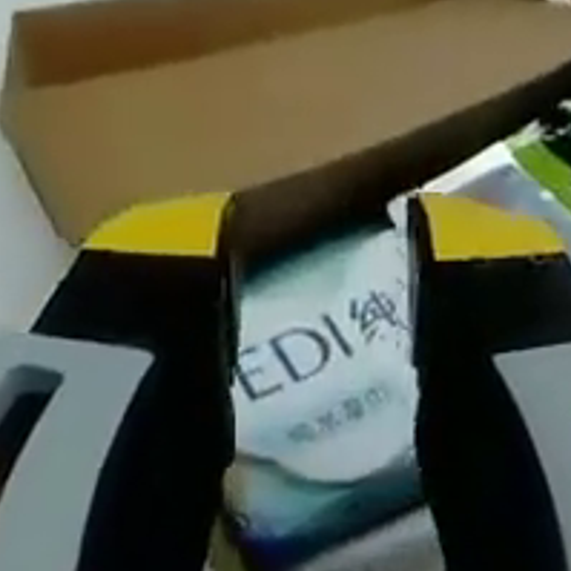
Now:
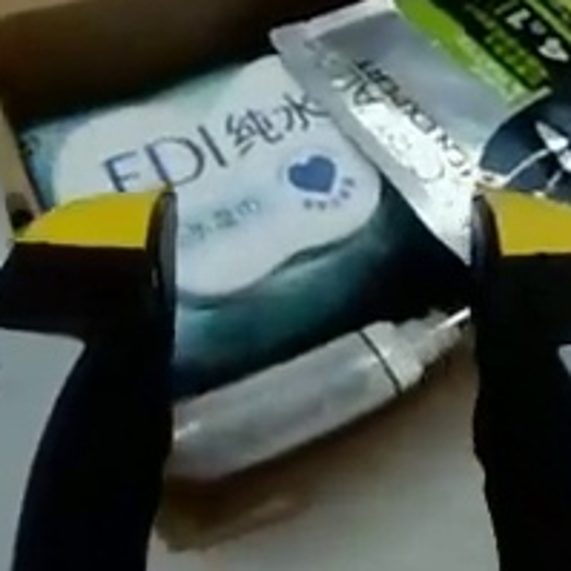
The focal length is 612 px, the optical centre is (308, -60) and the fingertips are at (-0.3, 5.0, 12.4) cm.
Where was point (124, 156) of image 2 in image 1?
[248, 352]
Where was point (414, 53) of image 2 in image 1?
[530, 208]
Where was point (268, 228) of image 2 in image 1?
[396, 415]
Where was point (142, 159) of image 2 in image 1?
[265, 353]
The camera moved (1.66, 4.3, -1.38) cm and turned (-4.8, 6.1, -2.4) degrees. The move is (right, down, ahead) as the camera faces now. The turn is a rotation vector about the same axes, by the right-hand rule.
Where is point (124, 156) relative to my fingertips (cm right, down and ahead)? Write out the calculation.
In image 1: (248, 352)
Lens distortion: too large to triangulate
Estimated depth ≈ 17.5 cm
Right of the camera ≈ -5.7 cm
Down from the camera ≈ 6.7 cm
Offset = (right, down, depth) - fingertips = (-5.7, 6.7, 17.5) - (-0.3, 5.0, 12.4) = (-5.4, 1.7, 5.1) cm
If I closed now, would that point be between the fingertips? no
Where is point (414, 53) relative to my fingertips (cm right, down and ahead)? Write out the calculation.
In image 1: (530, 208)
Lens distortion: too large to triangulate
Estimated depth ≈ 23.2 cm
Right of the camera = (x - centre x) * depth / focal length = (414 - 308) * 23.2 / 612 = 4.0 cm
Down from the camera = (y - centre y) * depth / focal length = (53 - (-60)) * 23.2 / 612 = 4.3 cm
Offset = (right, down, depth) - fingertips = (4.0, 4.3, 23.2) - (-0.3, 5.0, 12.4) = (4.3, -0.7, 10.8) cm
If I closed now, would that point be between the fingertips? no
